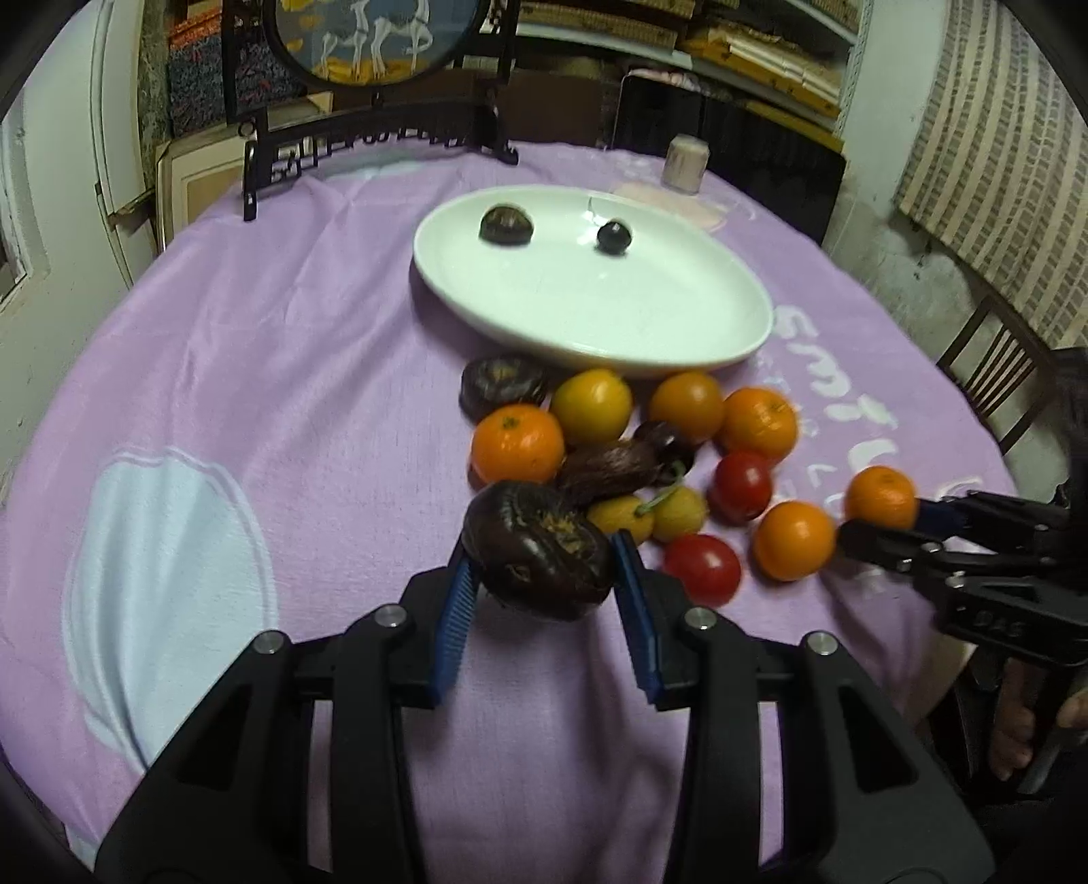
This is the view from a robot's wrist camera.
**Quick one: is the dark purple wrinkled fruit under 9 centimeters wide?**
Yes

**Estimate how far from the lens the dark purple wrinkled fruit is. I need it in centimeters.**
10 centimeters

